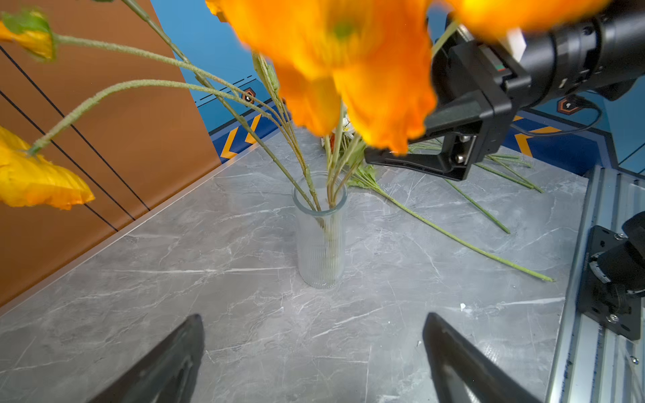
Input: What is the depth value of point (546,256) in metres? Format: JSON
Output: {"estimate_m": 0.426}
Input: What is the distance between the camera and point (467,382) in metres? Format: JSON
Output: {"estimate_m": 0.072}
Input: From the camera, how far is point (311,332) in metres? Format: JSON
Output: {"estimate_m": 0.362}
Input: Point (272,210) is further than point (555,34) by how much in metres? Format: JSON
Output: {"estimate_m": 0.359}
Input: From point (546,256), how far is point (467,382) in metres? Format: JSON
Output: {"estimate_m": 0.529}
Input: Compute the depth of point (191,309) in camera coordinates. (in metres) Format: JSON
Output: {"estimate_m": 0.388}
